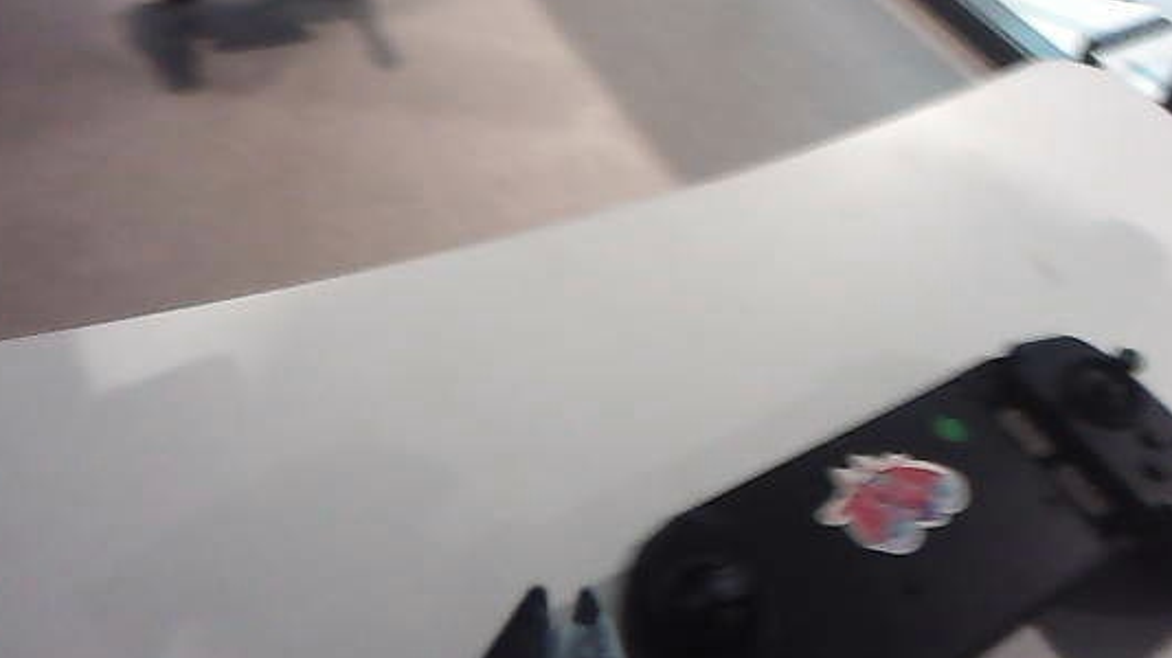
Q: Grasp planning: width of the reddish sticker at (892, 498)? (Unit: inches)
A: 1.6
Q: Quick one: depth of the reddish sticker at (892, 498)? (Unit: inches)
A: 13.0
